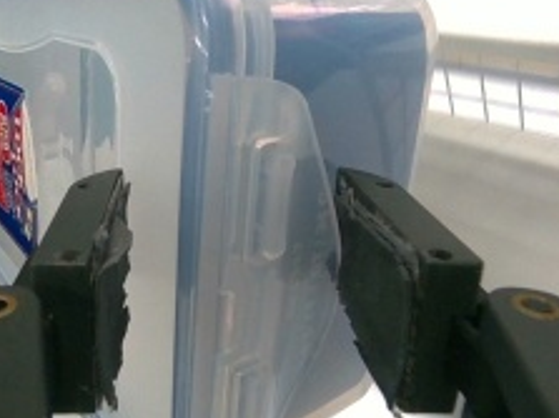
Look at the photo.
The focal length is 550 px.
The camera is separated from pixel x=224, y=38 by 81 mm.
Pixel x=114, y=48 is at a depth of 105 mm.
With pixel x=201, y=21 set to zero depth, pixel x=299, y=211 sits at 20 mm.
